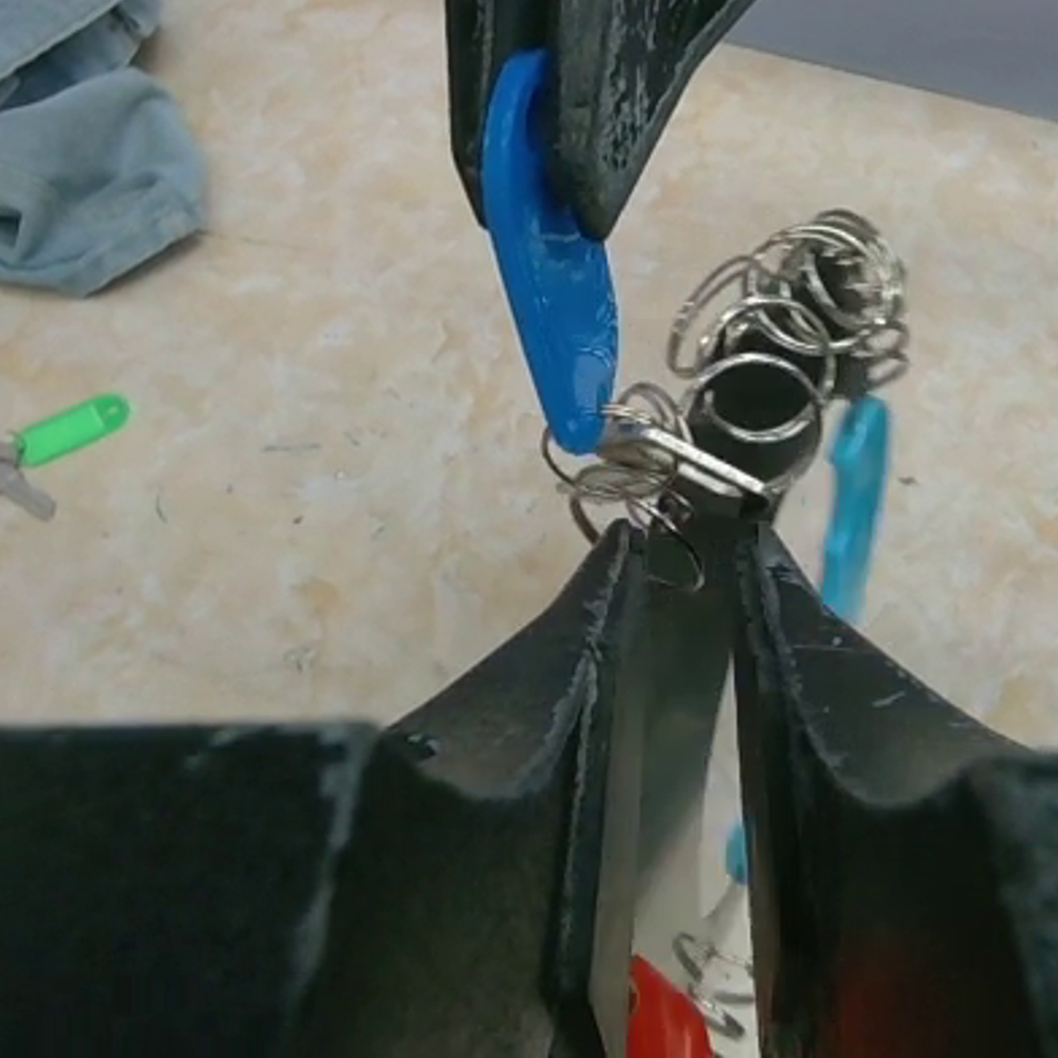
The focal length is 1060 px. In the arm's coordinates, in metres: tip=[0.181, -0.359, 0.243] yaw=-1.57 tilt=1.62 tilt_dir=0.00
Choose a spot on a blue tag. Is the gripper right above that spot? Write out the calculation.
Blue tag: pixel (554, 268)
Going straight down, the gripper lands at: (692, 547)
Error right in the image ≈ -0.012 m
Error up in the image ≈ -0.006 m, ignoring height (the point only appears above the landing spot because of the viewpoint)
Image right, in the arm's axes = (cos(yaw), sin(yaw)) = (cos(-1.57), sin(-1.57)) = (0.001, -1.000)
Image up, in the arm's axes = (-sin(yaw), cos(yaw)) = (1.000, 0.001)
Move = error right × image right + error up × image up = -0.012 × (0.001, -1.000) + (-0.006) × (1.000, 0.001) = (-0.006, 0.012) m
Target = tip + move = (0.181, -0.359) + (-0.006, 0.012) = (0.175, -0.347) m
Distance to move = √((-0.006)² + 0.012²) = 0.013 m
Lined up (within 0.02 m)? 0.013 < 0.02, so yes
